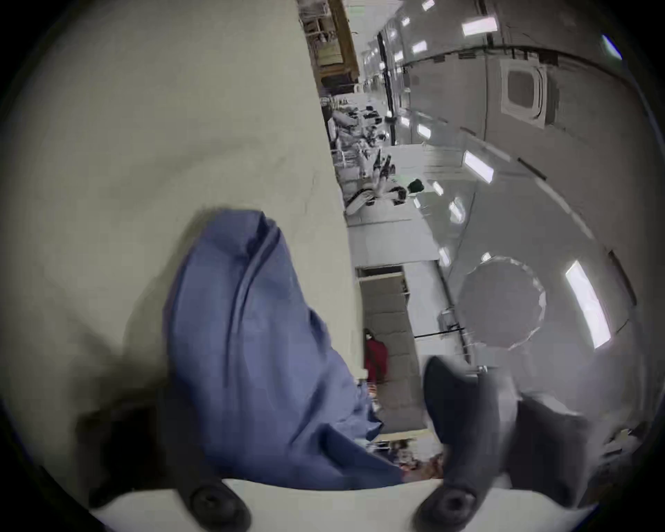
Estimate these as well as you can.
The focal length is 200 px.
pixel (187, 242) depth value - 0.07 m
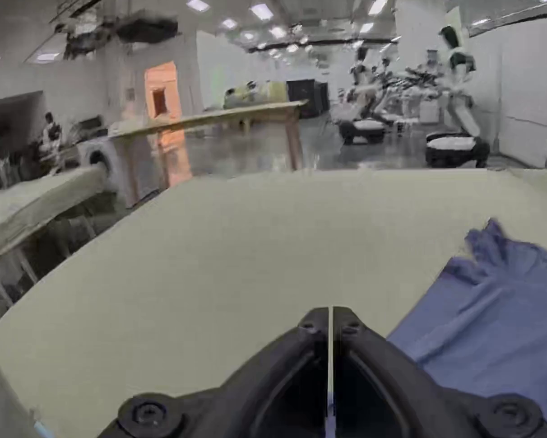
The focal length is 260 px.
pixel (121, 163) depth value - 2.17 m
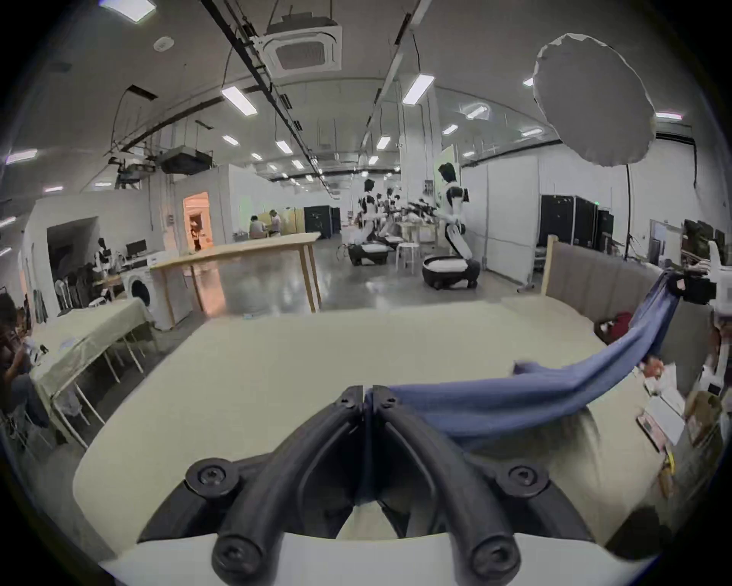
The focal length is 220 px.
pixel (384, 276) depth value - 3.16 m
